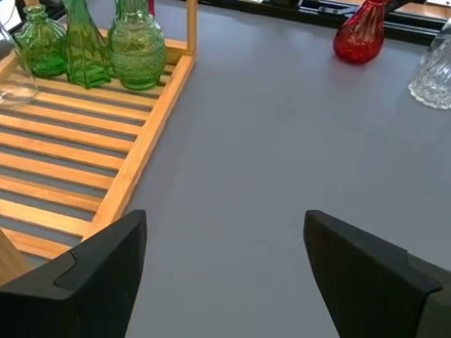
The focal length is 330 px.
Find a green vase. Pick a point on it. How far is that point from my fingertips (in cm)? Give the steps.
Where the fingertips would meet: at (224, 223), depth ≈ 11.0 cm
Green vase: at (41, 35), depth ≈ 42.4 cm
Ahead = object depth - fingertip depth = 42.4 - 11.0 = 31.4 cm
Right of the fingertips ≈ -20.6 cm
Down from the fingertips ≈ -18.6 cm
Straight-line distance = √(ahead² + right² + down²) = √(31.4² + (-20.6)² + (-18.6)²) = 41.9 cm
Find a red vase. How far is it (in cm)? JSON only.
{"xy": [360, 34], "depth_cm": 47.2}
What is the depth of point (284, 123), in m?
0.401
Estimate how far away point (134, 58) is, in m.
0.395
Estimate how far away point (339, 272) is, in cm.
8.4
